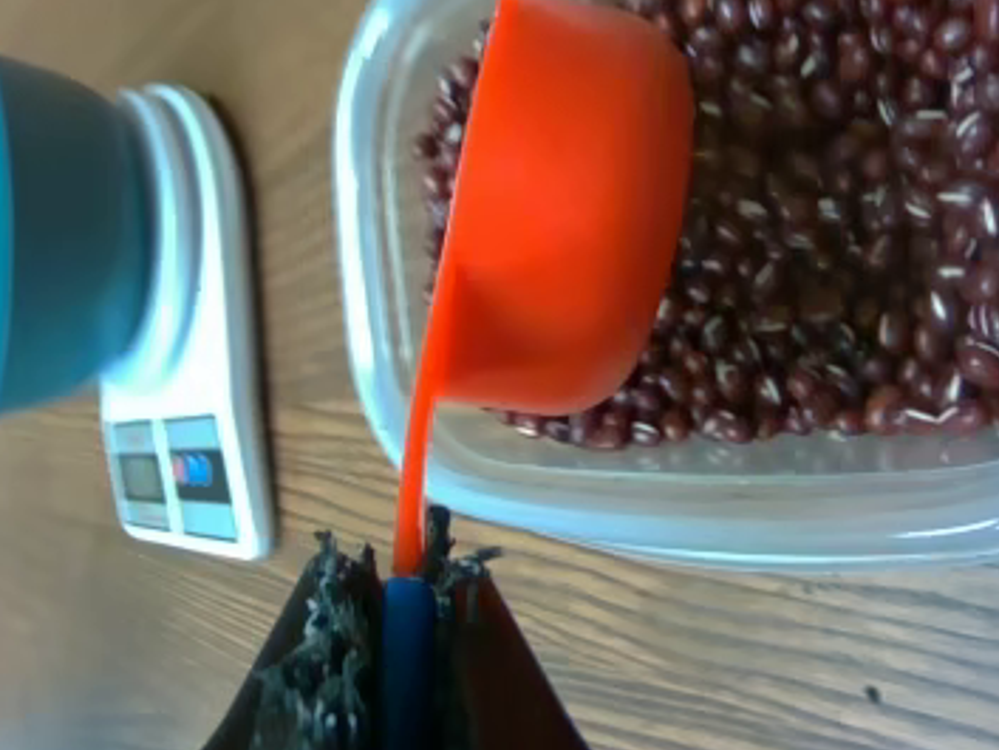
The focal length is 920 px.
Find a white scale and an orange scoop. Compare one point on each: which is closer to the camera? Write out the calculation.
White scale: pixel (179, 389), depth ≈ 41.2 cm
Orange scoop: pixel (575, 162), depth ≈ 12.0 cm
Compare the depths: 12.0 < 41.2
Answer: orange scoop
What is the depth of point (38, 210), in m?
0.347
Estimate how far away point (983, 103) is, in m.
0.144
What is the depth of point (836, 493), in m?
0.121
